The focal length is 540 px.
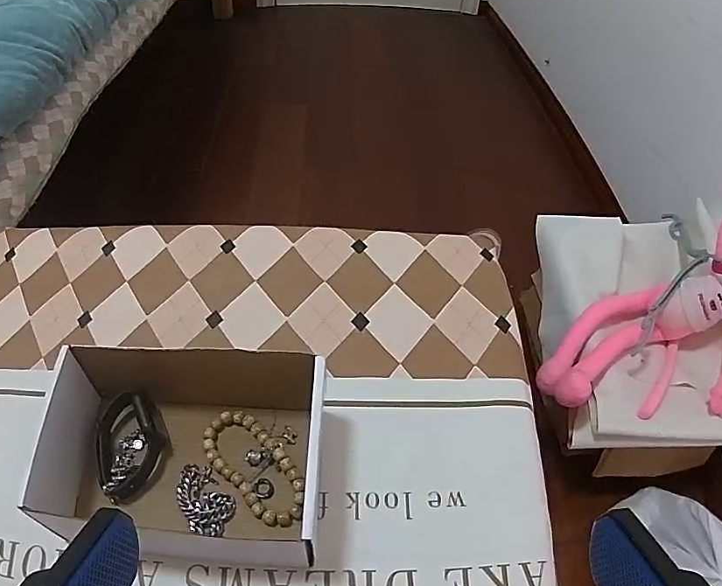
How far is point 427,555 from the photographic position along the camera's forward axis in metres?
0.320

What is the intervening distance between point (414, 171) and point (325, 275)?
0.919 metres

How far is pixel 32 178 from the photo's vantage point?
62.0 cm

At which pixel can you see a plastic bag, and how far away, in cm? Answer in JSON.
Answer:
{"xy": [701, 543], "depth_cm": 58.5}

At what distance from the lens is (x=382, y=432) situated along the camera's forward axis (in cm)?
37.8

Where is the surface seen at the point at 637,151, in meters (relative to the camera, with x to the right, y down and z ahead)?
(0.613, -0.332, 1.072)

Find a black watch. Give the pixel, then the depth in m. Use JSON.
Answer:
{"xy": [131, 434], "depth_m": 0.359}

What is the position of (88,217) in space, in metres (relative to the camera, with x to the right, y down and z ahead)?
(-0.653, -0.197, 1.180)

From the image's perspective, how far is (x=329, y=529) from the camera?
32.9cm

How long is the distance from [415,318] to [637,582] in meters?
0.368

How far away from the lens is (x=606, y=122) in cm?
120.5

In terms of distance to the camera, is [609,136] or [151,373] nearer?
[151,373]

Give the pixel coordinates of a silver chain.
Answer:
[204,508]

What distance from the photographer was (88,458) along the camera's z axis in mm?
345

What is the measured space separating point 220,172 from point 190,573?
1126 mm

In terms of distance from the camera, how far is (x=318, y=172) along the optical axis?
130.6 cm

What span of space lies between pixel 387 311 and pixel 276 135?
3.550 feet

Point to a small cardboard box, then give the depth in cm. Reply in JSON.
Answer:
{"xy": [52, 434], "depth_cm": 29.9}

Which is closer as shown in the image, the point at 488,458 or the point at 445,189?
the point at 488,458

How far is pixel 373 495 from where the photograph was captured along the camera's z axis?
0.347m

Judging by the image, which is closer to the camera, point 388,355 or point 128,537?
point 128,537

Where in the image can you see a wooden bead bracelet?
[249,469]

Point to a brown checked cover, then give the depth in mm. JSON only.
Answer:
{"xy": [280, 281], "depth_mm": 466}
